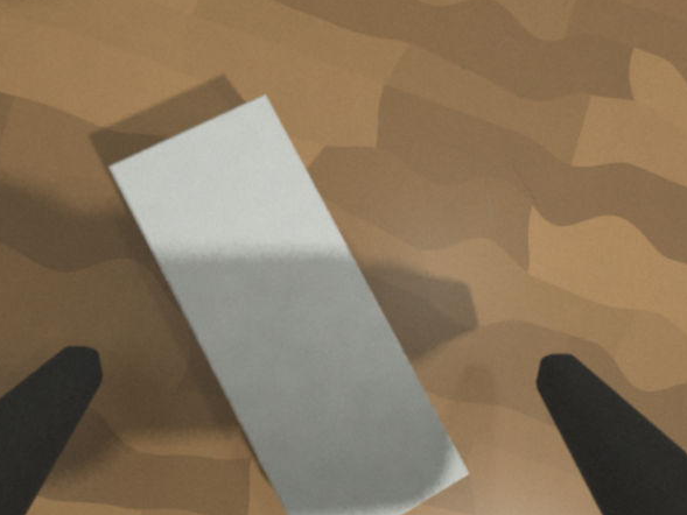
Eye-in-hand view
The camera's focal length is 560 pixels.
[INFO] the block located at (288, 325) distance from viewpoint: 11.6 centimeters.
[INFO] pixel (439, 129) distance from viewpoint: 14.9 centimeters.
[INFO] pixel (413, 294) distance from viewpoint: 14.3 centimeters.
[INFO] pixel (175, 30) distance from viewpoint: 14.5 centimeters.
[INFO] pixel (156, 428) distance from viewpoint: 13.1 centimeters.
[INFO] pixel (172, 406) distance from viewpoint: 13.2 centimeters.
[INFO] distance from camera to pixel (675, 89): 15.9 centimeters.
